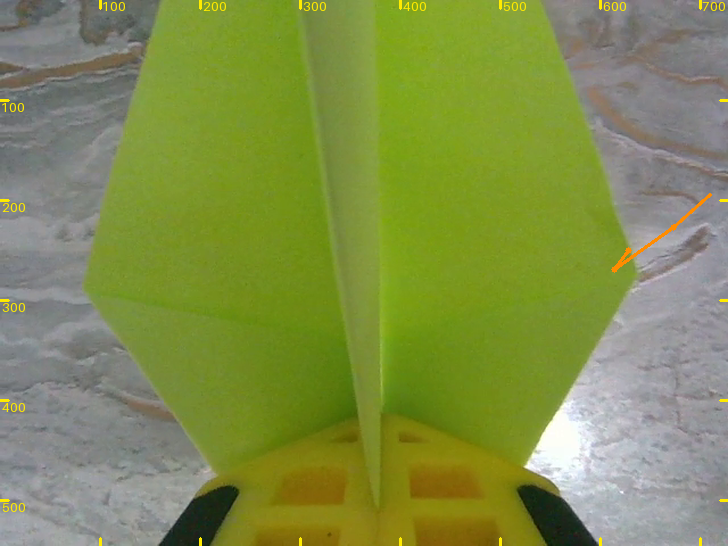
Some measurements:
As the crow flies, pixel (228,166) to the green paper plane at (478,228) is 5 cm.
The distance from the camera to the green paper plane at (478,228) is 8 cm.
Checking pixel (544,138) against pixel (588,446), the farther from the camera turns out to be pixel (588,446).
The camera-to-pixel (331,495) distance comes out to 7 cm.
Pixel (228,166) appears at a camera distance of 8 cm.
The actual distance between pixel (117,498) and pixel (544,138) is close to 13 cm.
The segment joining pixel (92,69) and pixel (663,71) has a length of 13 cm.
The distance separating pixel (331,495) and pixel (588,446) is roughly 8 cm.
